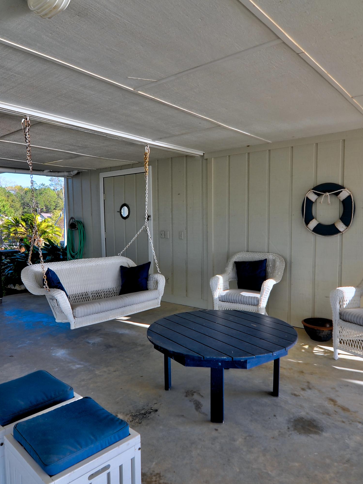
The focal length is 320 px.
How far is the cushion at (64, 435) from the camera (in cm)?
140.1
